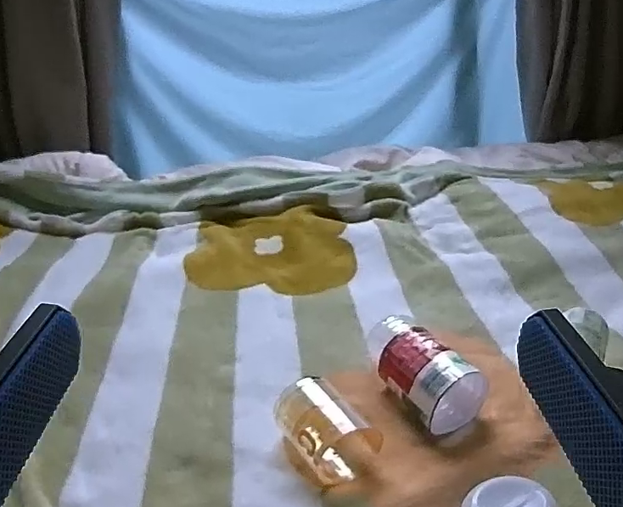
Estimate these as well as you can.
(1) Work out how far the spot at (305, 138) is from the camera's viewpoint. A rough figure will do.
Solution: 129 cm
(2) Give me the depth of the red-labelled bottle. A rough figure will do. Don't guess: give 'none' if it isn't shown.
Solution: 43 cm
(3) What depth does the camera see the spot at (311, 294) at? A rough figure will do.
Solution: 65 cm
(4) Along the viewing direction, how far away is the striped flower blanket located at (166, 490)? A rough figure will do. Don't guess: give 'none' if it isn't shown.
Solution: 38 cm
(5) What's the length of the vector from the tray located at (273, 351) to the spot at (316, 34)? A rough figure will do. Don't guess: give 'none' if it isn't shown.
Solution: none
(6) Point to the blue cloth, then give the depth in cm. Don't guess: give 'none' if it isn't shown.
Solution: (319, 48), 121 cm
